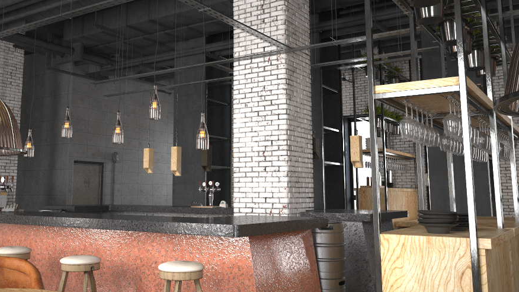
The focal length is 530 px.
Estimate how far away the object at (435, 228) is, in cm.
352.5
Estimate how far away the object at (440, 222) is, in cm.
352.9
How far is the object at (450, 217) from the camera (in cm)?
353.3
